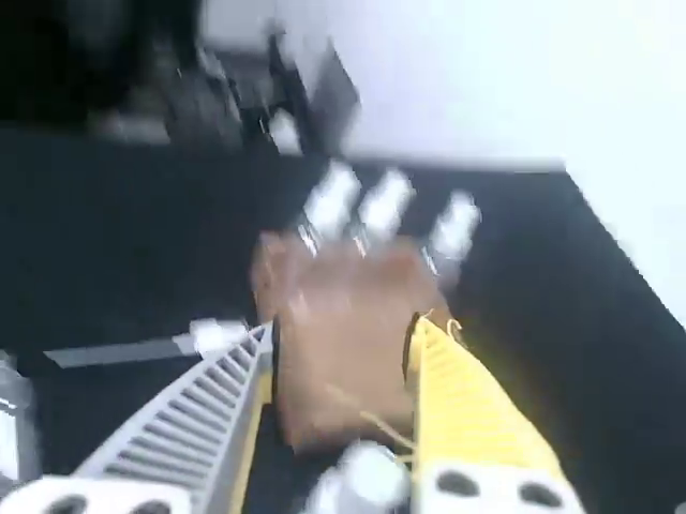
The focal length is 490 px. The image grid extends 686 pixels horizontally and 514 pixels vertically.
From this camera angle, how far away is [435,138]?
1086 millimetres

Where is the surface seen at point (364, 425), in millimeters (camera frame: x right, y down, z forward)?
(26, 130, 361)

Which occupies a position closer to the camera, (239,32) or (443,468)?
(443,468)

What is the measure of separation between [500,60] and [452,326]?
0.637m

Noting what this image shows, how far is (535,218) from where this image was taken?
66.1 cm

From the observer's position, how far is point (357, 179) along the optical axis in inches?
23.01

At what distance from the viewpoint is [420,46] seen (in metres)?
1.108

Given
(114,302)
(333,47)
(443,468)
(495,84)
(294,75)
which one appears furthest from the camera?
(294,75)

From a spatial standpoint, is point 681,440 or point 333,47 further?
point 333,47

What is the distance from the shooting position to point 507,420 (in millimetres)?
90

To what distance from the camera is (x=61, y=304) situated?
1.204ft

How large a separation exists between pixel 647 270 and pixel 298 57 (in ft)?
4.236

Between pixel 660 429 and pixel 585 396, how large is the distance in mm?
91

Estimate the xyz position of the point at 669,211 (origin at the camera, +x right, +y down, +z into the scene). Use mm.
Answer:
(470, -52, 678)

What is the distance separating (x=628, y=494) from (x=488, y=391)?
1.514ft

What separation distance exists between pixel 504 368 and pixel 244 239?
0.931 feet

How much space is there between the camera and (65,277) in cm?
38.1

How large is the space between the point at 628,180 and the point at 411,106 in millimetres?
553

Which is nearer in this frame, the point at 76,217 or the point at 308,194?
the point at 76,217

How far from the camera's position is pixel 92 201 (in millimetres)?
432

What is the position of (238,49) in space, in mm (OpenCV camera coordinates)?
(-337, -732, 1795)

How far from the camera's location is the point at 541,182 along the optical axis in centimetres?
72.8

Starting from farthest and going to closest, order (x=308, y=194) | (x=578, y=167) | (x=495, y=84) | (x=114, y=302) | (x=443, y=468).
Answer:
(x=495, y=84) → (x=578, y=167) → (x=308, y=194) → (x=114, y=302) → (x=443, y=468)
